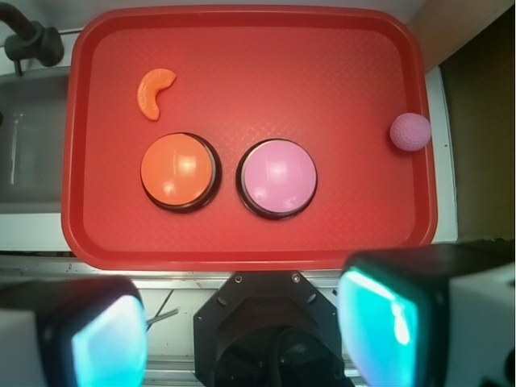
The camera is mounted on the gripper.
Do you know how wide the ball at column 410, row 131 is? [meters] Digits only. 0.044
